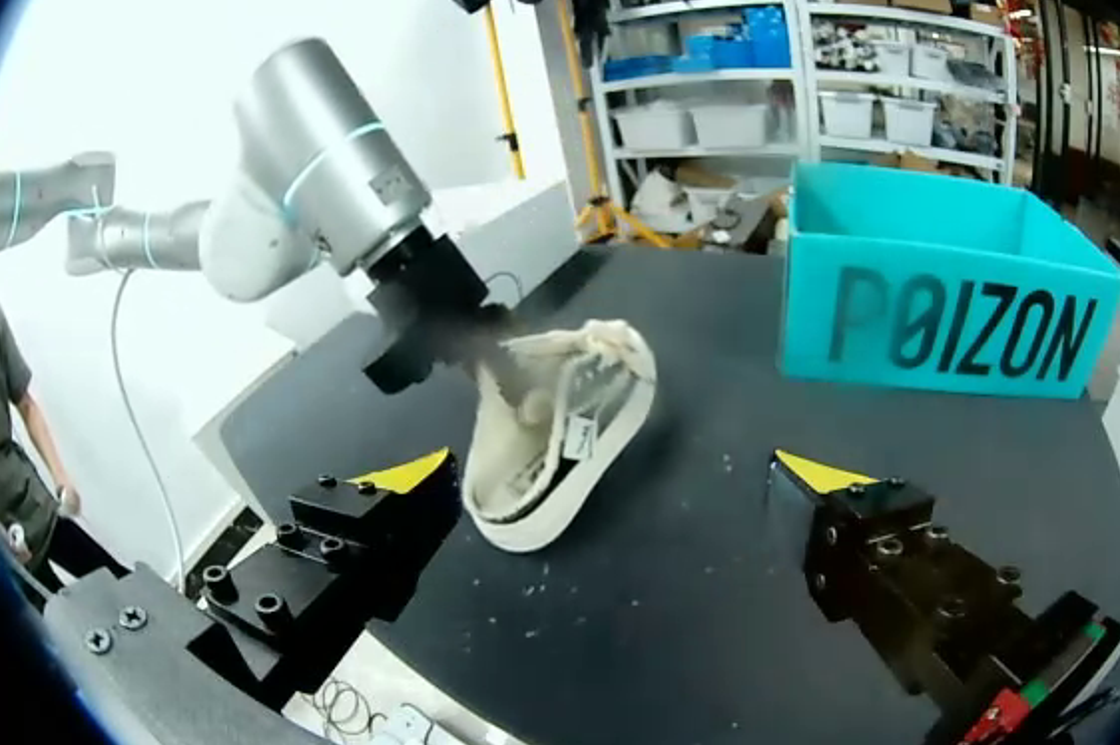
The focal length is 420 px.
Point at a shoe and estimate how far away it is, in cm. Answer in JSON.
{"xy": [594, 423], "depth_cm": 31.9}
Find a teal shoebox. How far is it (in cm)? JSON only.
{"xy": [929, 279], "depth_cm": 28.9}
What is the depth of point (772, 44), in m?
1.70
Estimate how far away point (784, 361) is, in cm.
40.0
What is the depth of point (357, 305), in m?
0.71
